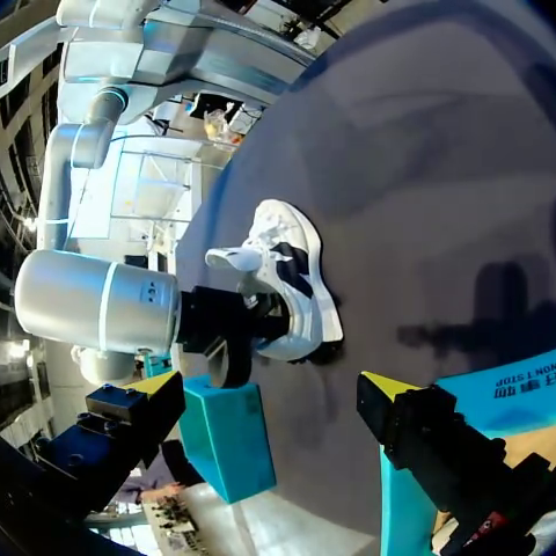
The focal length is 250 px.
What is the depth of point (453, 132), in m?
0.19
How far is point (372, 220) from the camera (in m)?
0.31
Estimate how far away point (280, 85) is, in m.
0.67
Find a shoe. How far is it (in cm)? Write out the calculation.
Position in the image: (279, 254)
Edges: (250, 229), (319, 347)
Size in pixels = sqrt((319 - 250)^2 + (347 - 229)^2) = 137 px
Physical size ≈ 20.8 cm
Depth = focal length * physical size / size in pixels = 250 * 20.8 / 137 = 38.0 cm
